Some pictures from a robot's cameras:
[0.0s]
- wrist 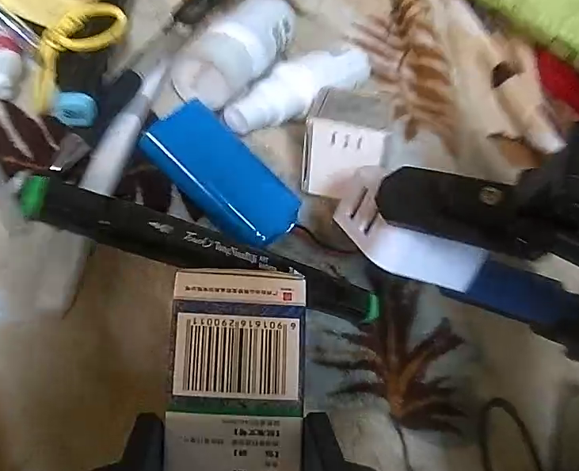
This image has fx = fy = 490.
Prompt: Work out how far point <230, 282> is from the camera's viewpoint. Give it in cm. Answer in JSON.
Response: {"result_cm": 12.3}

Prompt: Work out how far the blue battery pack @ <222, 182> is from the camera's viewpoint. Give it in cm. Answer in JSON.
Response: {"result_cm": 18.0}

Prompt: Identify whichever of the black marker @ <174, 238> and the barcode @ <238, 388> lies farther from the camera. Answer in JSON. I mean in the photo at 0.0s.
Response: {"result": "black marker"}

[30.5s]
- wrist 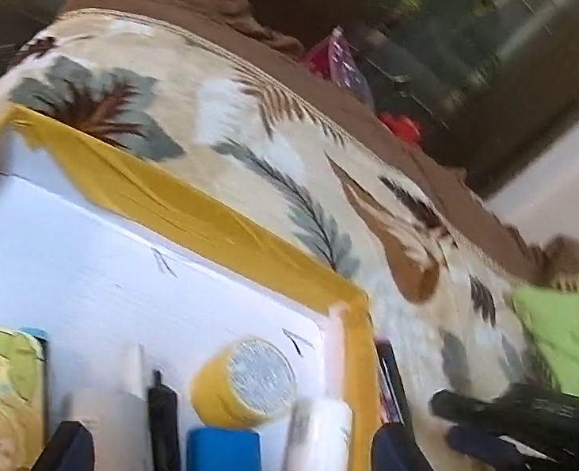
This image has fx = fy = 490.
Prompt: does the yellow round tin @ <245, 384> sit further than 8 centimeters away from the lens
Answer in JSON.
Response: {"result": true}

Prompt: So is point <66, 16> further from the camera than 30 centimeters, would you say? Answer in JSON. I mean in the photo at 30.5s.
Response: {"result": true}

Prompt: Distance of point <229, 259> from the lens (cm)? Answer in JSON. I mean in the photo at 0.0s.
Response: {"result_cm": 16.1}

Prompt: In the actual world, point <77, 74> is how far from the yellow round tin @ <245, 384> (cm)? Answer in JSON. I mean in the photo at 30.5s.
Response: {"result_cm": 27.2}

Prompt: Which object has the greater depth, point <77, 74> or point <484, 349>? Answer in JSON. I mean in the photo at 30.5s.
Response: {"result": "point <484, 349>"}

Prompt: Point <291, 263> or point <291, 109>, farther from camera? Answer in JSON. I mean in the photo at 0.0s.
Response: {"result": "point <291, 109>"}

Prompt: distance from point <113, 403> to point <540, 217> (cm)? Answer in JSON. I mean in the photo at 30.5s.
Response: {"result_cm": 127.3}

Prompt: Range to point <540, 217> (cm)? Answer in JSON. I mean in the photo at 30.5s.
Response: {"result_cm": 118.9}

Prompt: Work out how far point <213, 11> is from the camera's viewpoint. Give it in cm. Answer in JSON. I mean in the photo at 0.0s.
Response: {"result_cm": 22.8}

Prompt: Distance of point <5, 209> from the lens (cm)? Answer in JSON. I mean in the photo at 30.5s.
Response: {"result_cm": 20.8}

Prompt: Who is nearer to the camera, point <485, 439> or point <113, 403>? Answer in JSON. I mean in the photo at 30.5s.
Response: {"result": "point <113, 403>"}

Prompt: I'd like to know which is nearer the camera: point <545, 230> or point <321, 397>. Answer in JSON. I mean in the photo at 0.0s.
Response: {"result": "point <545, 230>"}

